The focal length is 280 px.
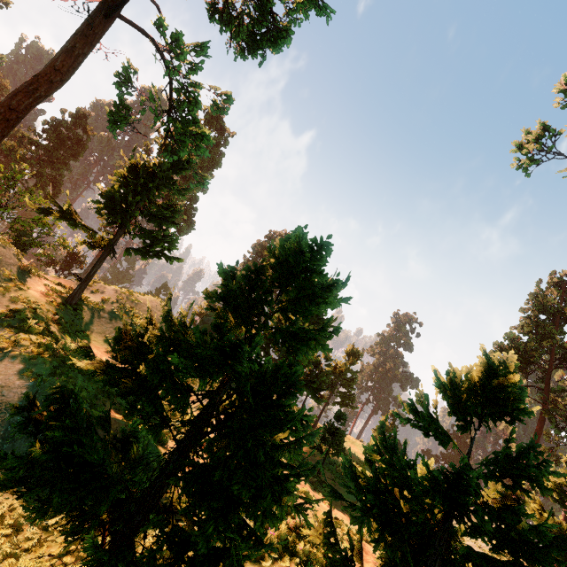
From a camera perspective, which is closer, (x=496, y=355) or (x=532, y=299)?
(x=496, y=355)

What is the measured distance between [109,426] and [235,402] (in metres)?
1.39

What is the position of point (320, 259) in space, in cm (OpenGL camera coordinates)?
(38, 25, -295)

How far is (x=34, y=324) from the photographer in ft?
35.6

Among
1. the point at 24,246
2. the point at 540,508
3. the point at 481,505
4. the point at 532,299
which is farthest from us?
the point at 532,299

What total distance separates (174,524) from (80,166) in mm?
95508

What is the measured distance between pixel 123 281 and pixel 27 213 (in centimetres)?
2372

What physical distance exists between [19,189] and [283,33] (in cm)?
2393

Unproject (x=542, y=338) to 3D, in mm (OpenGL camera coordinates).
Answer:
(29878, -6384, -32688)

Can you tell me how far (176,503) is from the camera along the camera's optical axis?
3307 mm

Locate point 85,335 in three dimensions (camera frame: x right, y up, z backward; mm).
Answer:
(-9887, -2588, -14156)

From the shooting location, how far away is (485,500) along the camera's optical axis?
3.79 m

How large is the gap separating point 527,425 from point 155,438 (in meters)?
111

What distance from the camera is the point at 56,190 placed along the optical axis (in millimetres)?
39750

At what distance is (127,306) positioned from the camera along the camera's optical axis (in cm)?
1750

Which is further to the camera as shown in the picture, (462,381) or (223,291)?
(462,381)

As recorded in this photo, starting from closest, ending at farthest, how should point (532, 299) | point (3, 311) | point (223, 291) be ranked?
point (223, 291)
point (3, 311)
point (532, 299)

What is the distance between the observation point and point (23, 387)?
8.22 m

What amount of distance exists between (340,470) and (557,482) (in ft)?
36.0

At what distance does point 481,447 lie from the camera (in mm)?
77000

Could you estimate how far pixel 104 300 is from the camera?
16922 mm

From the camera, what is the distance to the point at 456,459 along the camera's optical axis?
6022cm

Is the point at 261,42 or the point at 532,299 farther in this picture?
the point at 532,299
